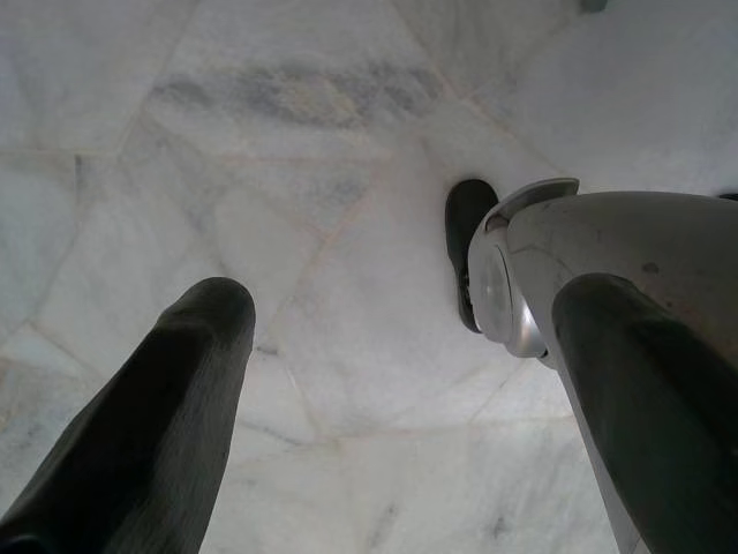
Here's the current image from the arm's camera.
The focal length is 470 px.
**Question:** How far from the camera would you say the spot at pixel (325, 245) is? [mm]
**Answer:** Around 599 mm.

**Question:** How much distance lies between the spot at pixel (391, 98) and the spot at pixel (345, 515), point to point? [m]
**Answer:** Roughly 0.570 m.

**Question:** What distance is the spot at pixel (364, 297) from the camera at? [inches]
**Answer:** Roughly 23.9 in.

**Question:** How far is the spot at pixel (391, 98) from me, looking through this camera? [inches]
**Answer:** I'd say 22.1 in.

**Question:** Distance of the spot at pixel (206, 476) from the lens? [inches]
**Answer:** Maybe 2.9 in.

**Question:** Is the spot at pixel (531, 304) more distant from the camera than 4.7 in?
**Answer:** yes

